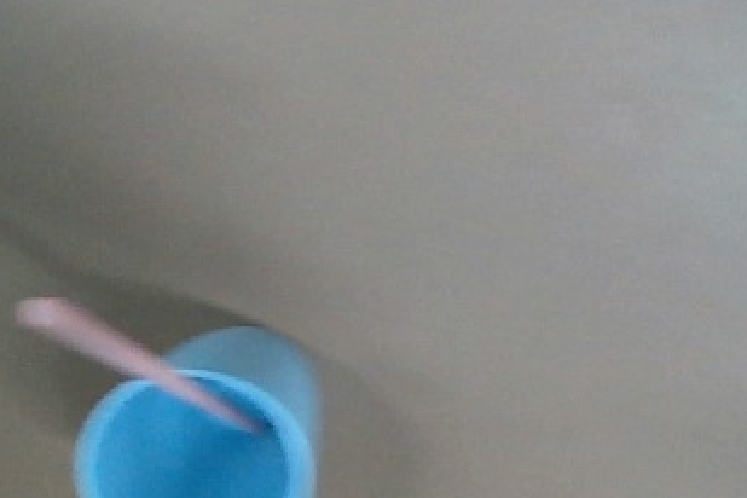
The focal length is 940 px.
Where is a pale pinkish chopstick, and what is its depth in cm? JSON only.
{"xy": [155, 371], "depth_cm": 34.3}
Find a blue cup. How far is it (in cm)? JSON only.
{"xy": [194, 496], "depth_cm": 38.6}
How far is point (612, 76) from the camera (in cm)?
40.5
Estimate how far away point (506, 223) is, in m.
0.417
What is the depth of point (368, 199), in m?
0.414
